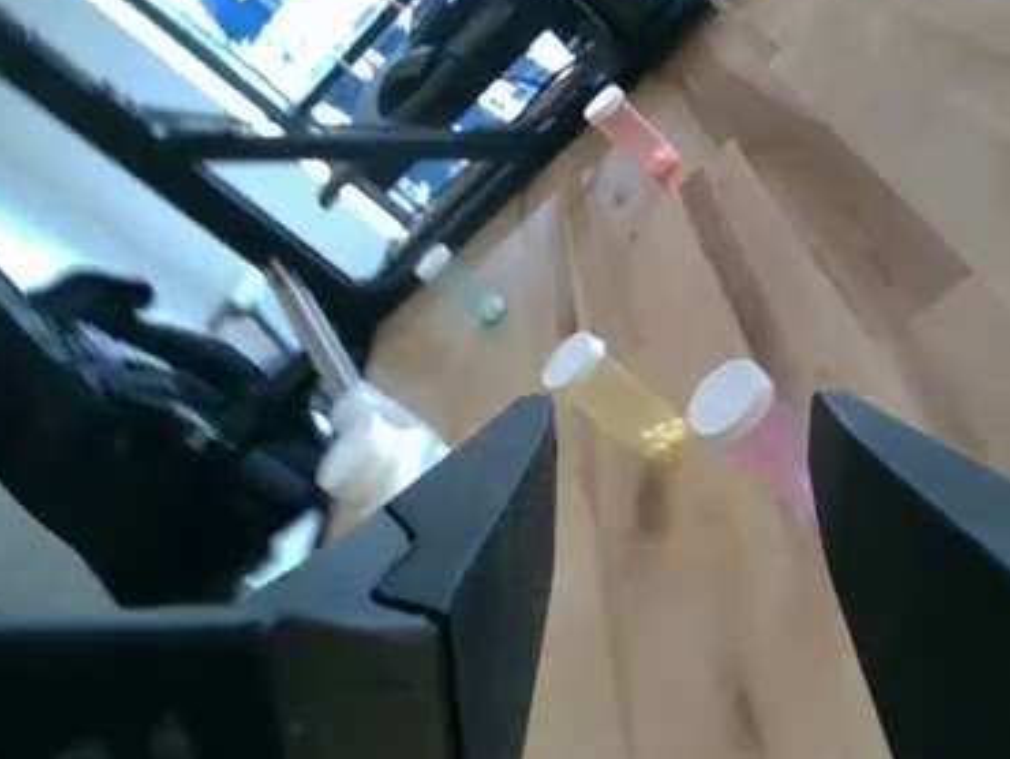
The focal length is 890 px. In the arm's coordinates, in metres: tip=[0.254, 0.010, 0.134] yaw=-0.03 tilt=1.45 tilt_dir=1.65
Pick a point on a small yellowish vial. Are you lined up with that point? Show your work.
Small yellowish vial: at (585, 375)
Where the gripper would land if lowered vertically: right of the picture
Gap right in the picture: about -0.105 m
Gap up in the picture: about 0.189 m
Picture right, in the arm's axes = (cos(yaw), sin(yaw)) = (cos(-0.03), sin(-0.03)) = (1.000, -0.030)
Picture up, in the arm's axes = (-sin(yaw), cos(yaw)) = (0.030, 1.000)
Move = gap right * picture right + gap up * picture up = -0.105 * (1.000, -0.030) + 0.189 * (0.030, 1.000) = (-0.099, 0.192) m
Target = tip + move = (0.254, 0.010) + (-0.099, 0.192) = (0.155, 0.202) m
Length of the move = sqrt((-0.099)^2 + 0.192^2) = 0.216 m
Lined up (within 0.02 m)? 0.216 >= 0.02, so no
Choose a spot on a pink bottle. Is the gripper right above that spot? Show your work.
Pink bottle: at (610, 113)
Where the gripper would land if lowered vertically: right of the picture
Gap right in the picture: about -0.086 m
Gap up in the picture: about 0.429 m
Picture right, in the arm's axes = (cos(yaw), sin(yaw)) = (cos(-0.03), sin(-0.03)) = (1.000, -0.030)
Picture up, in the arm's axes = (-sin(yaw), cos(yaw)) = (0.030, 1.000)
Move = gap right * picture right + gap up * picture up = -0.086 * (1.000, -0.030) + 0.429 * (0.030, 1.000) = (-0.073, 0.432) m
Target = tip + move = (0.254, 0.010) + (-0.073, 0.432) = (0.181, 0.442) m
Length of the move = sqrt((-0.073)^2 + 0.432^2) = 0.438 m
Lined up (within 0.02 m)? 0.438 >= 0.02, so no
